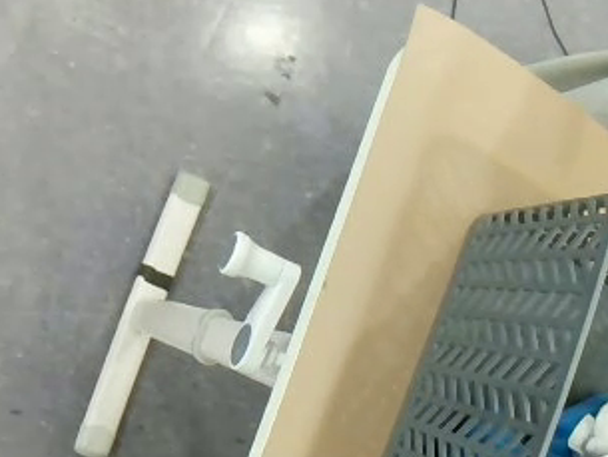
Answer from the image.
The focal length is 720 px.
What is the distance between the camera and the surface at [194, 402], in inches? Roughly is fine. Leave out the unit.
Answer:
49
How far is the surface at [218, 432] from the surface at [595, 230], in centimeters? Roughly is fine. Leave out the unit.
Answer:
105
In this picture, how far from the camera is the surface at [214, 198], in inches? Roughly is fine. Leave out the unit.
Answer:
50
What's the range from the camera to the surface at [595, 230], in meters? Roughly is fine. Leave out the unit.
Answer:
0.33
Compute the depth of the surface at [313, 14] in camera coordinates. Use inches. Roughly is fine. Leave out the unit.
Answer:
54
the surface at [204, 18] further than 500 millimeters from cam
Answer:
Yep
